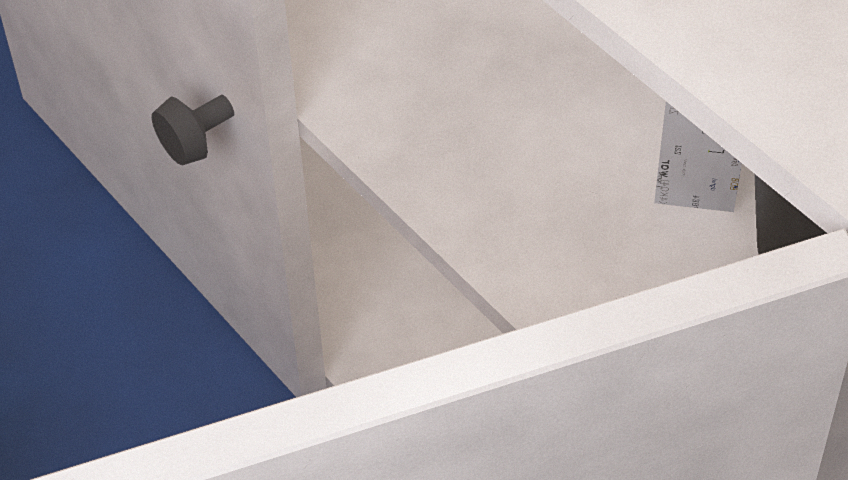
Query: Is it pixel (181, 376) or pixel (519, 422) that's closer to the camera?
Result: The closer one is pixel (519, 422).
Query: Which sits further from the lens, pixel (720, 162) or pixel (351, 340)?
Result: That would be pixel (351, 340).
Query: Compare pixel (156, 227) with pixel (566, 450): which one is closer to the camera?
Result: Looks like pixel (566, 450).
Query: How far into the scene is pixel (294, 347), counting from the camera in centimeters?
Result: 83.0 cm or so.
